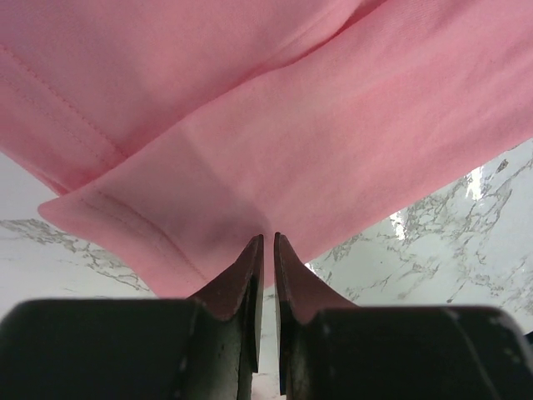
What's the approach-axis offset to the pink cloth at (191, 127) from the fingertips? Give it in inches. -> 0.6 in.
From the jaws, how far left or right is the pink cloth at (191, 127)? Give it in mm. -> 27 mm to the left.
